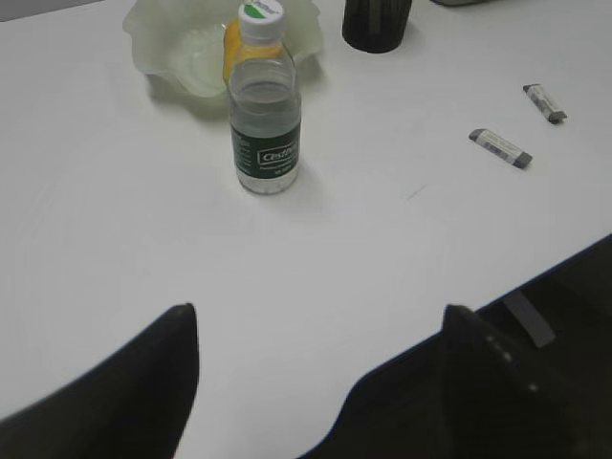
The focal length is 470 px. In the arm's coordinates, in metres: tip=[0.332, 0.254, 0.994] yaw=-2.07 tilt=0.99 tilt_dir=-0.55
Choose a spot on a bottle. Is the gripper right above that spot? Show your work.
Bottle: at (264, 109)
Spot straight below the gripper: below the picture
Offset right in the picture ≈ -0.026 m
Offset up in the picture ≈ 0.231 m
Picture right, in the arm's axes = (cos(yaw), sin(yaw)) = (cos(-2.07), sin(-2.07)) = (-0.479, -0.878)
Picture up, in the arm's axes = (-sin(yaw), cos(yaw)) = (0.878, -0.479)
Move = offset right * picture right + offset up * picture up = -0.026 * (-0.479, -0.878) + 0.231 * (0.878, -0.479) = (0.215, -0.088) m
Target = tip + move = (0.332, 0.254) + (0.215, -0.088) = (0.547, 0.166) m
Length of the move = sqrt(0.215^2 + (-0.088)^2) = 0.232 m
Lined up (within 0.02 m)? 0.232 >= 0.02, so no
